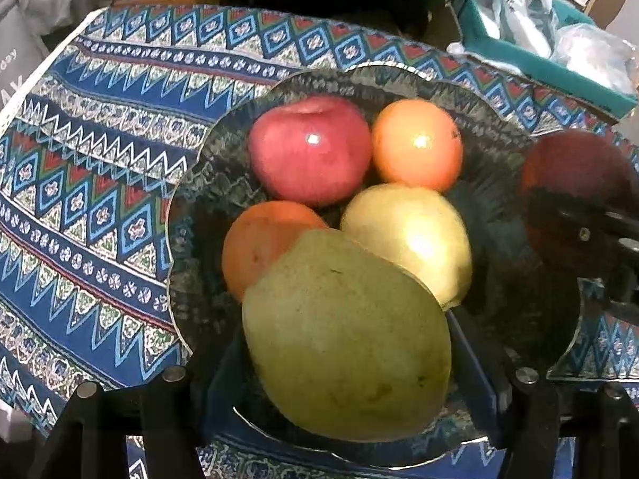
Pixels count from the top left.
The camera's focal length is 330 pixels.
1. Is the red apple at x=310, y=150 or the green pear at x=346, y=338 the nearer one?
the green pear
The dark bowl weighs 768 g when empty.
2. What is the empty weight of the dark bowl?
768 g
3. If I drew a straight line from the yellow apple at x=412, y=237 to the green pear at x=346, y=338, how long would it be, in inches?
3.4 inches
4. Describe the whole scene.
A dark bowl with a wavy rim holds red, orange and yellow fruit on a blue patterned cloth. A large yellowish-green fruit is between black gripper fingers in the foreground, and a dark red fruit is beside another black gripper part at the right. A teal basket with clear plastic in it sits in the upper right corner.
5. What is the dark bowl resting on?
The dark bowl is resting on a blue patterned cloth.
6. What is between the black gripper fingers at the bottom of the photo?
A large yellowish-green fruit is between the fingers.
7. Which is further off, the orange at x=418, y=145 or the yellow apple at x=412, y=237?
the orange
